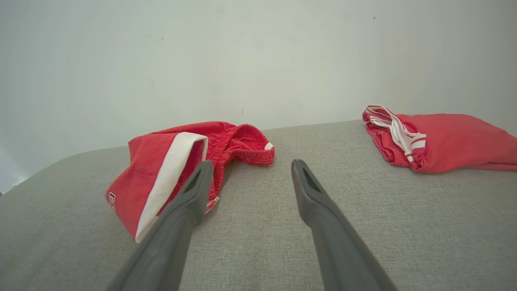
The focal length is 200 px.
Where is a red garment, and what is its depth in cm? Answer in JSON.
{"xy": [169, 150], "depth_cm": 20.9}
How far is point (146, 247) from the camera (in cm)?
6.1
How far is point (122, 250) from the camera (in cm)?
22.3
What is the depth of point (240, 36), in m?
0.537
